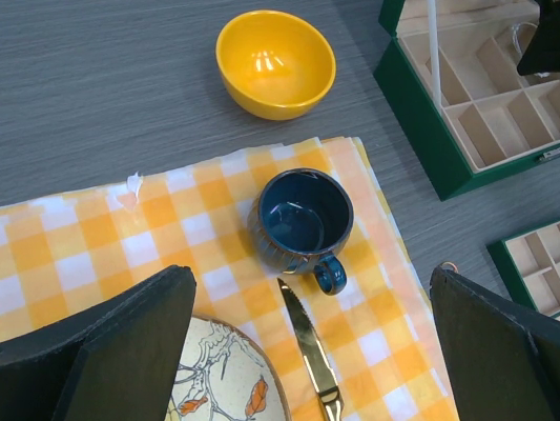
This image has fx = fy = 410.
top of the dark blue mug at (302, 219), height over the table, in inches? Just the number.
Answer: 2.5
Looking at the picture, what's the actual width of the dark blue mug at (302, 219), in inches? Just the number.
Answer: 3.0
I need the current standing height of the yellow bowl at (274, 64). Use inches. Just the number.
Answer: 2.2
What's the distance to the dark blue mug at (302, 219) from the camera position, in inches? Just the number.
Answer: 15.1
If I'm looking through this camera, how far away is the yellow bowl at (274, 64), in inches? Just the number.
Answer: 16.6
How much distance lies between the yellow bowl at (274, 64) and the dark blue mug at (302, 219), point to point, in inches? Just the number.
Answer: 6.5
